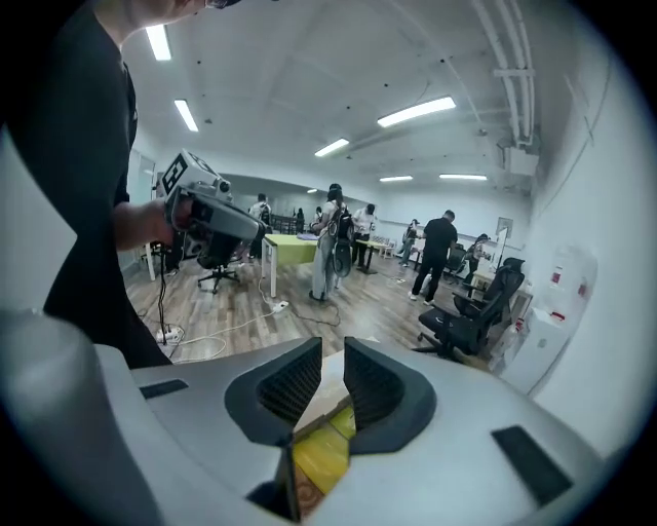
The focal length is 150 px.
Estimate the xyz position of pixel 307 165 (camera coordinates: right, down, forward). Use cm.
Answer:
(-67.0, -307.9, 446.8)

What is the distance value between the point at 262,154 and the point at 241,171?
761mm

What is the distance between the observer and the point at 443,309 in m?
0.968

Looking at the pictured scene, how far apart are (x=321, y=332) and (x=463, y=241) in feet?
16.588

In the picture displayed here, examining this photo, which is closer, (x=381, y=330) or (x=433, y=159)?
(x=381, y=330)

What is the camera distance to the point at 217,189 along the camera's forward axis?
0.196m

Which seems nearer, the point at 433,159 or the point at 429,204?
the point at 433,159

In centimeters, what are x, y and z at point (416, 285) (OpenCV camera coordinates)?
(151.2, 39.1, 245.3)

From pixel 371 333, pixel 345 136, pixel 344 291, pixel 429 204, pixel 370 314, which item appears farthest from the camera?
pixel 429 204

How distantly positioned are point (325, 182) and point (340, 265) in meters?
4.057

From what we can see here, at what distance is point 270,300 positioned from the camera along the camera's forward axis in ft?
6.305

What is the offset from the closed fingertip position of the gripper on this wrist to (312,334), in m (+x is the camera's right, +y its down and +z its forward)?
(-0.151, 0.664, 1.353)

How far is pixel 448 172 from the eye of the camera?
3.542 m

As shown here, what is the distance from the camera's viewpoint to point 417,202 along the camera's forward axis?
4.924 m

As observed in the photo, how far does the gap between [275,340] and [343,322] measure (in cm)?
78.4

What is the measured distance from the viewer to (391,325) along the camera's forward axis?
175.5 cm

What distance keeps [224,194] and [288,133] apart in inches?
203.19

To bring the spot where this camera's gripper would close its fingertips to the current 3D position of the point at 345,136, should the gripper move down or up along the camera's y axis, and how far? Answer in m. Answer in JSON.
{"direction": "up", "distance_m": 3.447}

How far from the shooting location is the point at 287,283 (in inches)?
97.65

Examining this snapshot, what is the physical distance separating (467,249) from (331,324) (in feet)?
16.009

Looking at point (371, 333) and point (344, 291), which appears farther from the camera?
point (344, 291)

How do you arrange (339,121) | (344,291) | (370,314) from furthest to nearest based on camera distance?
(339,121) → (344,291) → (370,314)

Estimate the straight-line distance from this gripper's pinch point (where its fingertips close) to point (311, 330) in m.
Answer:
1.563

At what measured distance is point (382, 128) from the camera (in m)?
2.825

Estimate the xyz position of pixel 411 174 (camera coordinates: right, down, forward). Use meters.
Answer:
(2.788, -2.979, 4.466)

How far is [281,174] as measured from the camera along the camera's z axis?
425.1cm

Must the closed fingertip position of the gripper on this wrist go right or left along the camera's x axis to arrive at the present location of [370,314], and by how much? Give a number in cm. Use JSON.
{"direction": "right", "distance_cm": 55.1}
